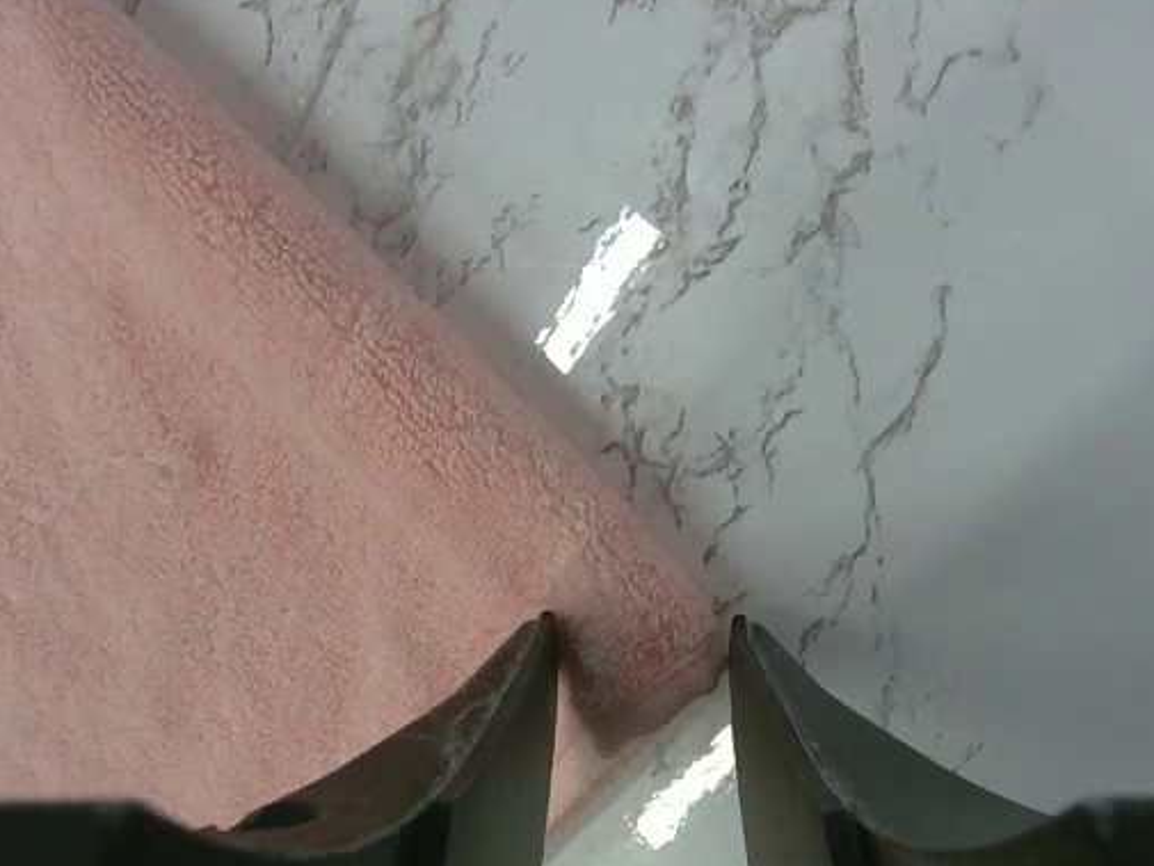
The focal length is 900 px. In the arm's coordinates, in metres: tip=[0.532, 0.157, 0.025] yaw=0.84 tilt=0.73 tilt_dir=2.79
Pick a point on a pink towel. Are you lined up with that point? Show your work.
Pink towel: at (247, 510)
Going straight down, the gripper lands at: (641, 648)
Gap right in the picture ≈ -0.079 m
Gap up in the picture ≈ 0.019 m
Picture right, in the arm's axes = (cos(yaw), sin(yaw)) = (cos(0.84), sin(0.84)) = (0.667, 0.745)
Picture up, in the arm's axes = (-sin(yaw), cos(yaw)) = (-0.745, 0.667)
Move = gap right × picture right + gap up × picture up = -0.079 × (0.667, 0.745) + 0.019 × (-0.745, 0.667) = (-0.067, -0.046) m
New position = tip + move = (0.532, 0.157) + (-0.067, -0.046) = (0.465, 0.111) m
Distance to move = √((-0.067)² + (-0.046)²) = 0.081 m
Lined up (within 0.02 m)? 0.081 ≥ 0.02, so no
